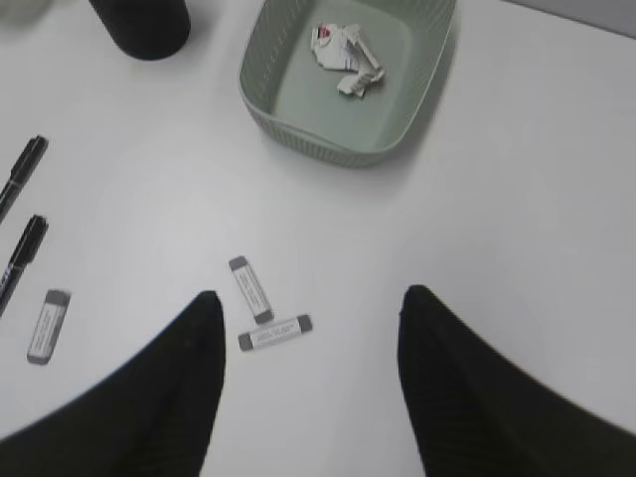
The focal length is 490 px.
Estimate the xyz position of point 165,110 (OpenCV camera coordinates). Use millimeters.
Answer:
(-148, -105, 470)

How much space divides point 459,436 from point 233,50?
0.47 m

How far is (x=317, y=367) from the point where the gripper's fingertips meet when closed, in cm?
33.6

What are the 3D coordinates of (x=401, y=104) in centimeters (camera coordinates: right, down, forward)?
(7.9, -11.2, 47.4)

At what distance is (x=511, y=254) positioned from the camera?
0.47 m

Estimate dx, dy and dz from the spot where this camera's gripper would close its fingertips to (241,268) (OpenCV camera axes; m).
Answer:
(-0.069, 0.018, 0.318)

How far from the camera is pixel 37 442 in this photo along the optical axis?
63mm

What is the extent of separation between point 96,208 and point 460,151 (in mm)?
350

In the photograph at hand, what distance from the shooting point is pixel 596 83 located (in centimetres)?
50.7

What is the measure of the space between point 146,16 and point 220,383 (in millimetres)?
391

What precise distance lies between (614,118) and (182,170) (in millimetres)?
435

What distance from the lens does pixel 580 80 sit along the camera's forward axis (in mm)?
506

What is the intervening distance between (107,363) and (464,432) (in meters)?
0.42

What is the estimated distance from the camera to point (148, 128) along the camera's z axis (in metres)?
0.47

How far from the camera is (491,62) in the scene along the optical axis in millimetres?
503

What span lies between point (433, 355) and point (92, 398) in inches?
2.31

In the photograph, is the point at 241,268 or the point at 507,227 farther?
the point at 507,227

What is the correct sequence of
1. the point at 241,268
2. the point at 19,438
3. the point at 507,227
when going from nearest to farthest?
the point at 19,438, the point at 241,268, the point at 507,227

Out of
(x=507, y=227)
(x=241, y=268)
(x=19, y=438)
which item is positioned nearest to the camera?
(x=19, y=438)

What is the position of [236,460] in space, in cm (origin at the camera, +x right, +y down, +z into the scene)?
(-7.2, 20.6, 42.2)

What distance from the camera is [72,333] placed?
42.9cm

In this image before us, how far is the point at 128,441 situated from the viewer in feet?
0.21

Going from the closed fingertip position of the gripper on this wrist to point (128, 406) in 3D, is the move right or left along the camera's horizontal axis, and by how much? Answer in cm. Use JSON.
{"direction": "left", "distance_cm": 2.7}

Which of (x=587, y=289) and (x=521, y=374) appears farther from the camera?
(x=587, y=289)

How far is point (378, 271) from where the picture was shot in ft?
1.50

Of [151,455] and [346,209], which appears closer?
[151,455]

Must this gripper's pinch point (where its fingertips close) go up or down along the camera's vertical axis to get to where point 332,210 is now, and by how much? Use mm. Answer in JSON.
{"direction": "up", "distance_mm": 35}
